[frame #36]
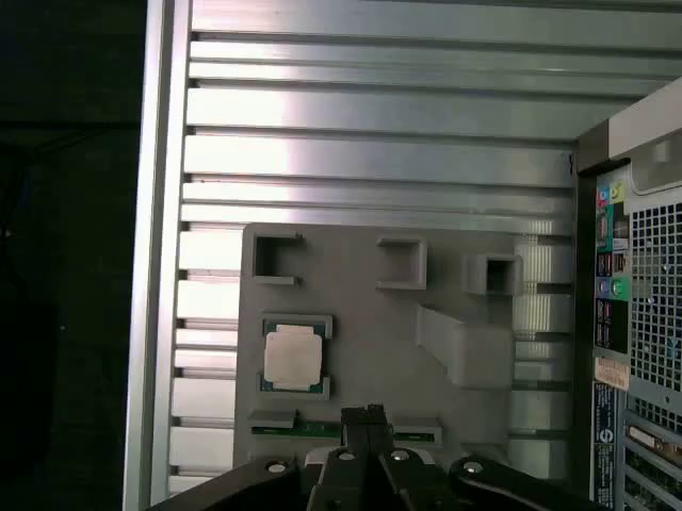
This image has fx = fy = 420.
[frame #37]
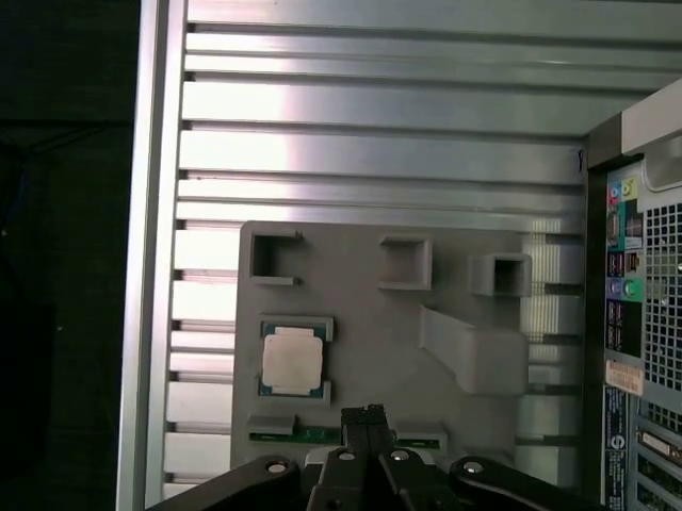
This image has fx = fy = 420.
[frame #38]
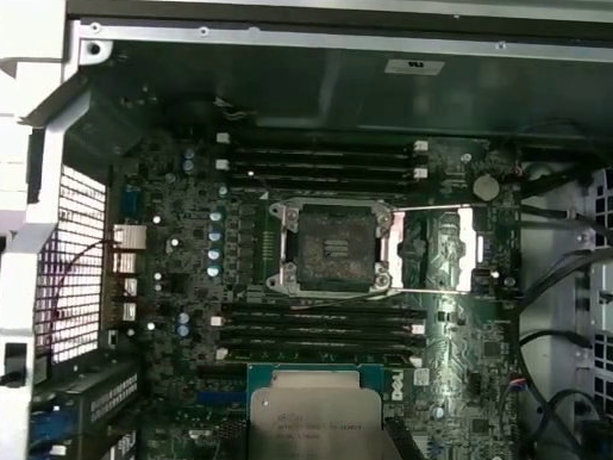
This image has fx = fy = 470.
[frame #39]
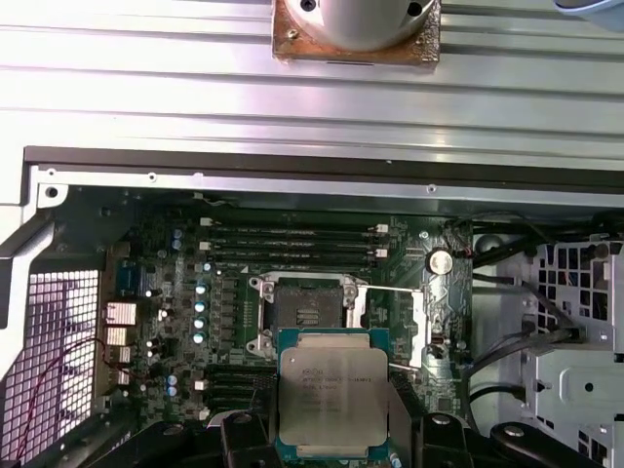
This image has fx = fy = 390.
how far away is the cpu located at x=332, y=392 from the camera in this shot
0.153 metres

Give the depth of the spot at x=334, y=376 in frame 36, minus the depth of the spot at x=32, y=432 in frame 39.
0.110 metres

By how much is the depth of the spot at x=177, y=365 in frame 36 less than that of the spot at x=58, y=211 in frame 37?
0.812 metres

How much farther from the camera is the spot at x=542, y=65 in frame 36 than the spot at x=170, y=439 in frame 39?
0.251 metres

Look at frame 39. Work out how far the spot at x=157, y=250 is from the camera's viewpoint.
0.336 metres

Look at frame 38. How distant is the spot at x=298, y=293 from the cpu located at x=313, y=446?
0.208 metres

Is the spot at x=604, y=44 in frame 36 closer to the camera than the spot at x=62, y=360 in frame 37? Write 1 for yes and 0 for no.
1

